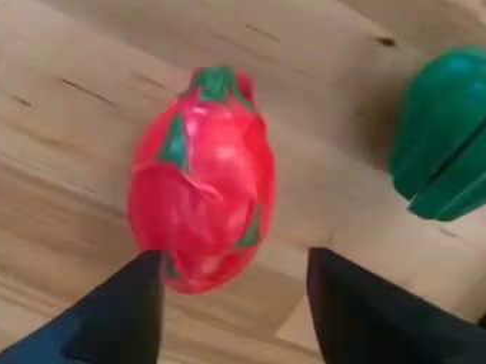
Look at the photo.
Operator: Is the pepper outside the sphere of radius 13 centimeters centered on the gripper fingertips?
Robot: no
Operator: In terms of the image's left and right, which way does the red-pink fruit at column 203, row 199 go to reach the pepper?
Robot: right
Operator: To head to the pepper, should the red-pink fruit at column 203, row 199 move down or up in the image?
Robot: up
